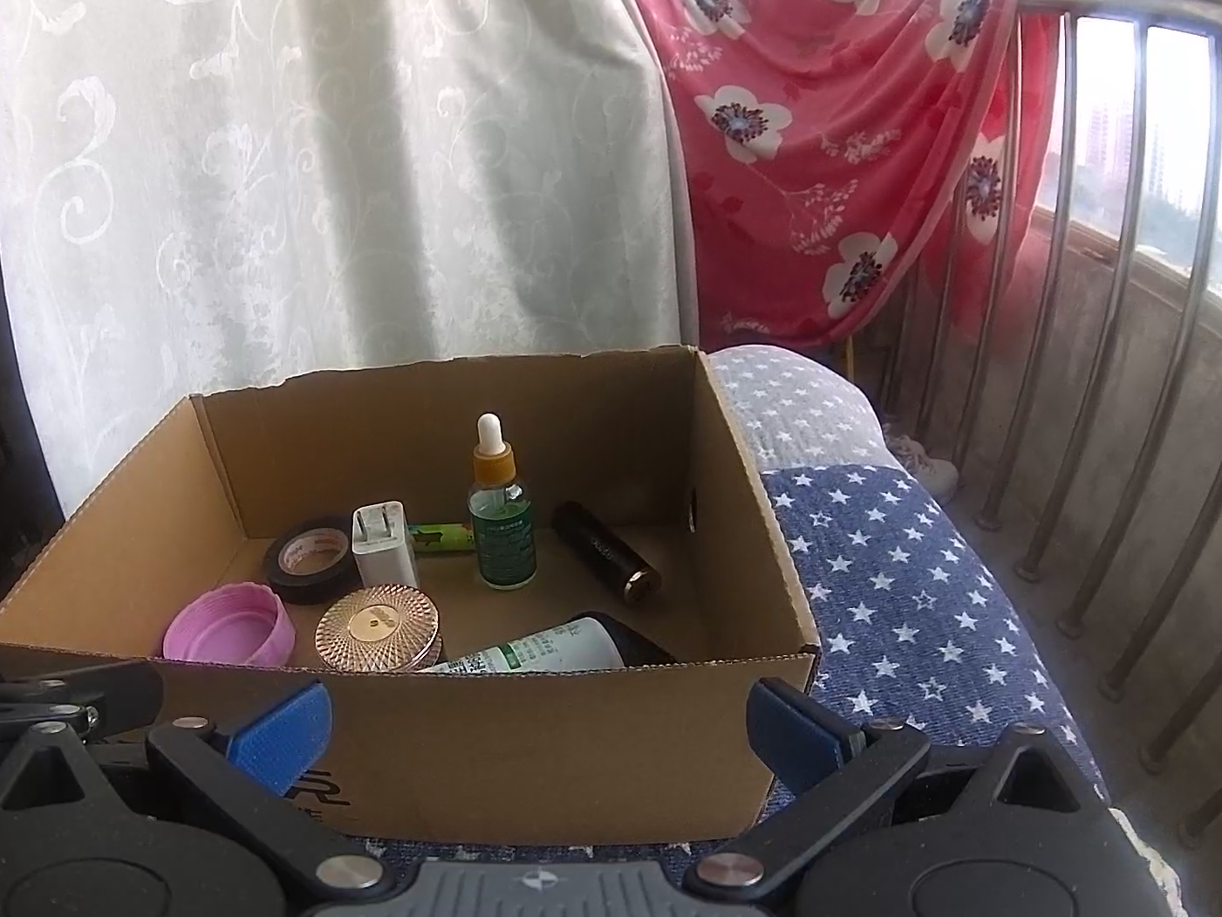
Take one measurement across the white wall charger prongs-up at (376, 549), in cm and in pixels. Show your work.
Actual size ≈ 2.9 cm
Edges: (353, 555), (408, 543)
Apparent size = √((408 − 353)² + (555 − 543)²) = 56 px
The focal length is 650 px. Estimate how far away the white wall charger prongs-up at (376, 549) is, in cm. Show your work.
Distance = focal length × actual size / apparent size = 650 × 2.9 / 56 = 33.7 cm
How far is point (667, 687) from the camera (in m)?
0.167
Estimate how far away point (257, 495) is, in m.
0.395
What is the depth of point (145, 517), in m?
0.311
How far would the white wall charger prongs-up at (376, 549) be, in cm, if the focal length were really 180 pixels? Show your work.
Distance = focal length × actual size / apparent size = 180 × 2.9 / 56 = 9.3 cm
